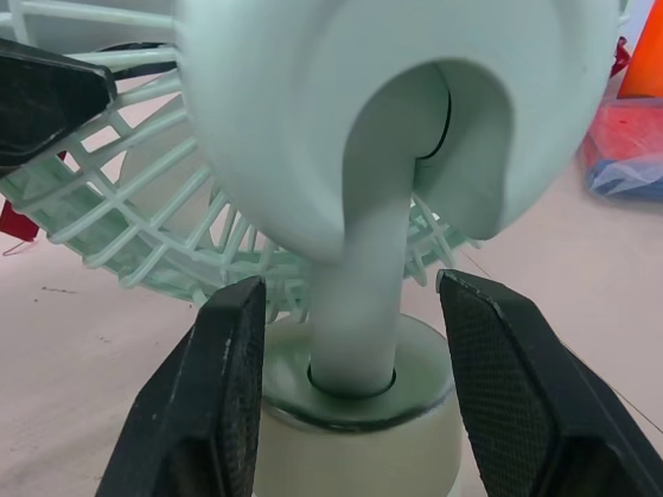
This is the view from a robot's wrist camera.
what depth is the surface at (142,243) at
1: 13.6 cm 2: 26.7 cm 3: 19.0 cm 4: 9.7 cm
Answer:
4
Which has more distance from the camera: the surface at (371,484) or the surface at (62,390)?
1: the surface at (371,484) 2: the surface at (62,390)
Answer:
2
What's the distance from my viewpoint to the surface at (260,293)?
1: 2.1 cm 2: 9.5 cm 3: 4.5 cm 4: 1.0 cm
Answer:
2
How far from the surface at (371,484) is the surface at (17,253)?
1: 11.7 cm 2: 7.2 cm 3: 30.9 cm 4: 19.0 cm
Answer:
3
